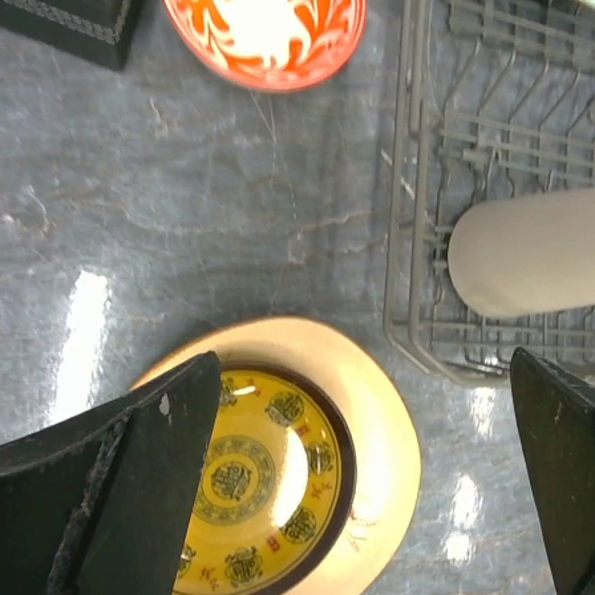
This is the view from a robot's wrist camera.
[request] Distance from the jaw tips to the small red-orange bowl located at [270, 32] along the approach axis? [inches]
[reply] About 10.1 inches
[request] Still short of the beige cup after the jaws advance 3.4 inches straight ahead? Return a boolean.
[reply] True
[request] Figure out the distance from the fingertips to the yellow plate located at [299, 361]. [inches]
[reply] About 7.5 inches
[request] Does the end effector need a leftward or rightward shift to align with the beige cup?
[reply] Right
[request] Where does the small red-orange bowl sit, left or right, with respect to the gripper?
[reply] Left
